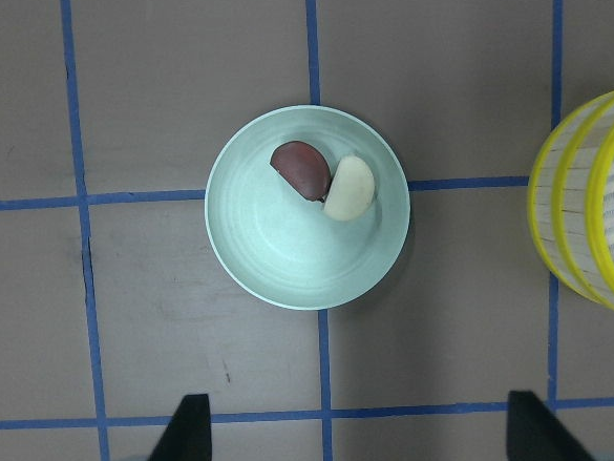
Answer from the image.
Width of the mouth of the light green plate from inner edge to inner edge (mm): 190 millimetres
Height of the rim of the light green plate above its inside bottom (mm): 24 millimetres
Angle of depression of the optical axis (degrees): 84°
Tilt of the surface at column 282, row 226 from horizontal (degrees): 1°
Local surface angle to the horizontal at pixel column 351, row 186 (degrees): 7°
